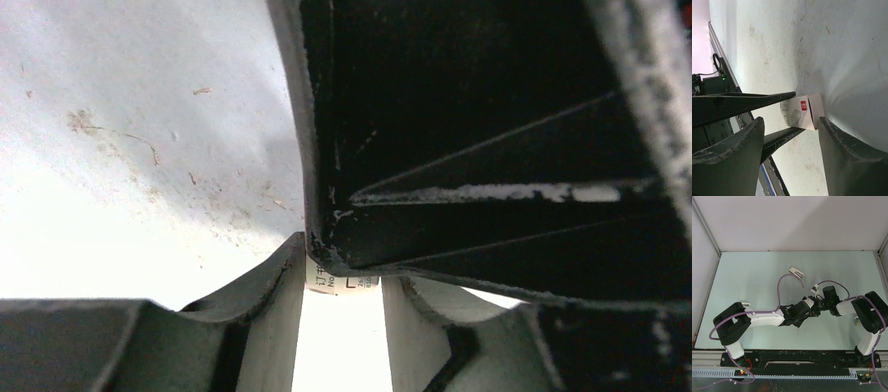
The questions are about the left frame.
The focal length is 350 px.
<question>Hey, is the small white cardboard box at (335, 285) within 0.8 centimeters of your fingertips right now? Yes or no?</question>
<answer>no</answer>
